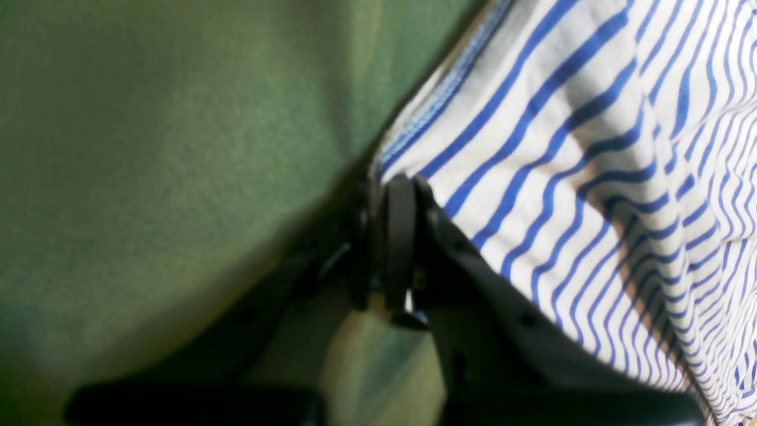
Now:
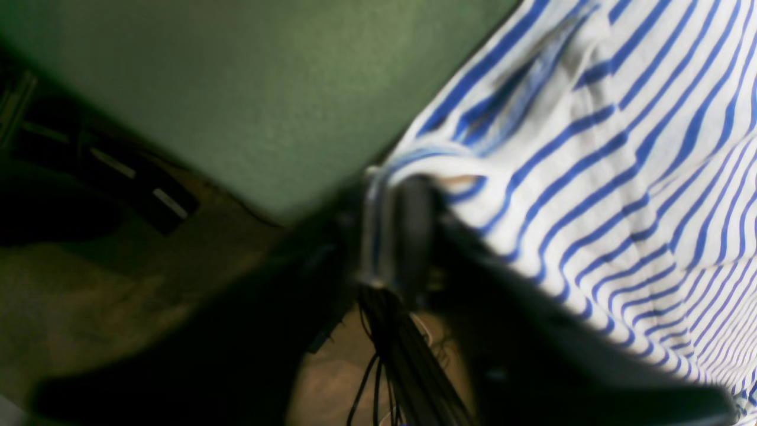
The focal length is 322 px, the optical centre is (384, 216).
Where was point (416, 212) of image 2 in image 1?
moved
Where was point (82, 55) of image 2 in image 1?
out of view
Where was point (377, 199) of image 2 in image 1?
moved
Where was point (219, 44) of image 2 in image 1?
out of view
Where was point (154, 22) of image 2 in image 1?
out of view
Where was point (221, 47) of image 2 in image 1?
out of view
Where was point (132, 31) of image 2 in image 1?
out of view
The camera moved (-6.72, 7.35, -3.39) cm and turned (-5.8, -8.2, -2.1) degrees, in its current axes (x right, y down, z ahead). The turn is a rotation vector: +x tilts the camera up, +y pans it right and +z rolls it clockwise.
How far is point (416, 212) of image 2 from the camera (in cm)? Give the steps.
Same point in image 1: it moved, so can't triangulate
Depth by eye ≈ 9.6 cm
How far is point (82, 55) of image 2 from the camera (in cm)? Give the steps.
Same point in image 1: out of view, so can't triangulate
Depth by eye ≈ 10.7 cm
